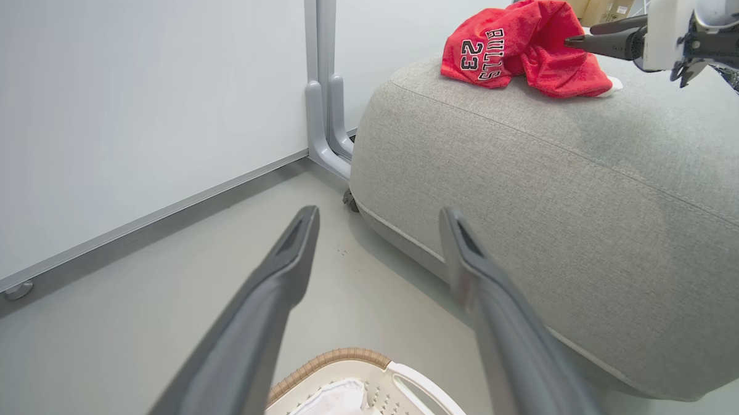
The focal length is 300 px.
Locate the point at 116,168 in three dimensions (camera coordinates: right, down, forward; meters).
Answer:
(-0.425, -0.067, 0.491)

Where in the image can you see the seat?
(561, 204)

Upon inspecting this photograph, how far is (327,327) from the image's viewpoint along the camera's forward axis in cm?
50.8

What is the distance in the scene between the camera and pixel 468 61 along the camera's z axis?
403 mm

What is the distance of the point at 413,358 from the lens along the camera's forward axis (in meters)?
0.478

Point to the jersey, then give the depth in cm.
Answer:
(511, 50), 36.4 cm

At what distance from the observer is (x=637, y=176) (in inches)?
11.69

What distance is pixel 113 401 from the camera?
1.279 ft

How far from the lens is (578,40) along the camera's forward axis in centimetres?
34.3

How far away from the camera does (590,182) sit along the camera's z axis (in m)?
0.316

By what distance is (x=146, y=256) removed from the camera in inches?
22.98

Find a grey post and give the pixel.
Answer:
(324, 80)

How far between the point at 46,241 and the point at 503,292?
684mm

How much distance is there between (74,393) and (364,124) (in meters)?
0.597

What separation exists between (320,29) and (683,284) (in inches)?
28.68

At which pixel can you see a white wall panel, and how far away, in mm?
[129,111], 469 mm

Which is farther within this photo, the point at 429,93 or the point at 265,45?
the point at 265,45

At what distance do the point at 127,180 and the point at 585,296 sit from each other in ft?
2.356

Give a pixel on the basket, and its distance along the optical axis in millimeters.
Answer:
[370, 370], 334 millimeters

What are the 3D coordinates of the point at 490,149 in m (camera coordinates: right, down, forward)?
(0.150, -0.072, 0.372)

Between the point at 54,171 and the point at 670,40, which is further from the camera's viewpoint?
the point at 54,171

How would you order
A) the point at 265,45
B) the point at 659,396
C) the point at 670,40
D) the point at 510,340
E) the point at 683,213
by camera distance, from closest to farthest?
the point at 510,340, the point at 670,40, the point at 683,213, the point at 659,396, the point at 265,45
